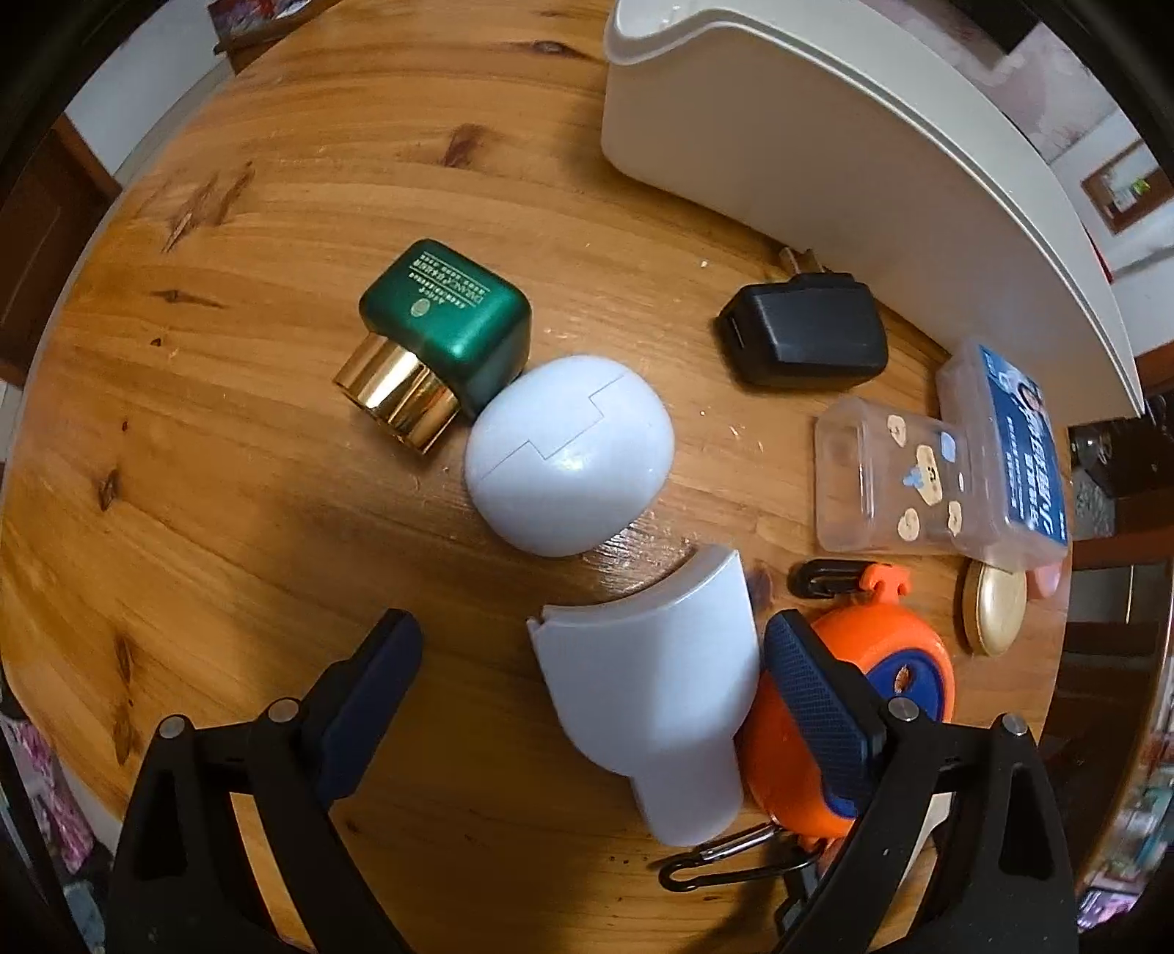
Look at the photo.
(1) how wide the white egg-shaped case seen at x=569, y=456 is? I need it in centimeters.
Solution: about 5.2 centimeters
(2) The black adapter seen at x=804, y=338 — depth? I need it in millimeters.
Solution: about 119 millimeters
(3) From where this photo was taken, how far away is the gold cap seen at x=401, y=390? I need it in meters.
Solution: about 0.091 meters
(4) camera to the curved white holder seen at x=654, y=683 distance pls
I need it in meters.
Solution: about 0.097 meters
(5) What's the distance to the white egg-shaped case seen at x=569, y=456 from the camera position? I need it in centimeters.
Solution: about 10.3 centimeters
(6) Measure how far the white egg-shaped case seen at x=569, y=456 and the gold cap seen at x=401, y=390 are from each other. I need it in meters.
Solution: about 0.041 meters
